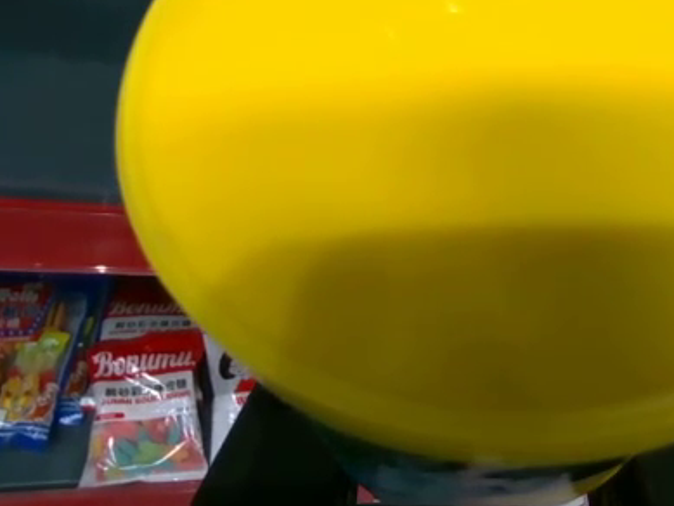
Operator: Before I go further, how long is the red snack bag at column 144, row 442 in cm? A rough figure will do. Say it as you would aloud.
Robot: Sixteen centimetres.
Operator: What is the depth value of the red snack bag at column 144, row 442 in cm? A rough figure will do. Say it as you would aloud.
Robot: Sixty-two centimetres.
